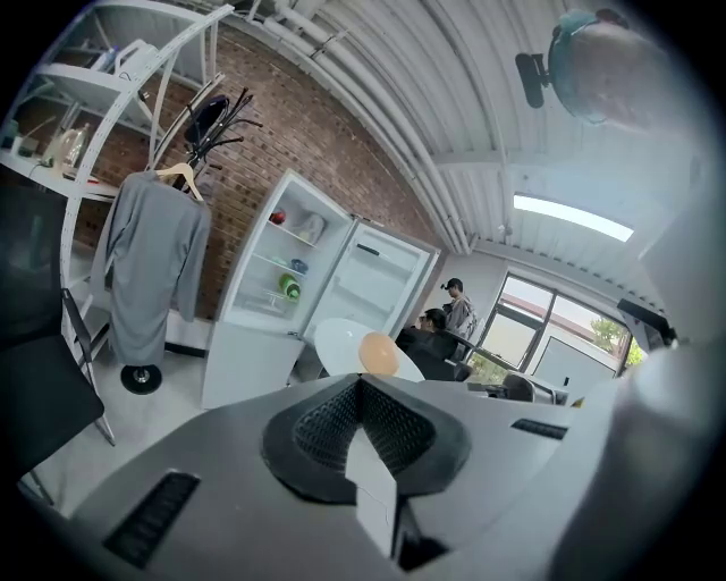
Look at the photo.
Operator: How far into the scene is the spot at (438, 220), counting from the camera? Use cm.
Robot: approximately 226.8 cm
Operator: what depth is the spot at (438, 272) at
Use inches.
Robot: approximately 122.2 in
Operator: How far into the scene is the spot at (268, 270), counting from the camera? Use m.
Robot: approximately 1.177 m
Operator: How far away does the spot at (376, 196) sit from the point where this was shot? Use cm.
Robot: approximately 166.4 cm
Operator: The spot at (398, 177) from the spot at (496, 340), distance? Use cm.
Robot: approximately 307.5 cm
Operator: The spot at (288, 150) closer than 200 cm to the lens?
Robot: yes
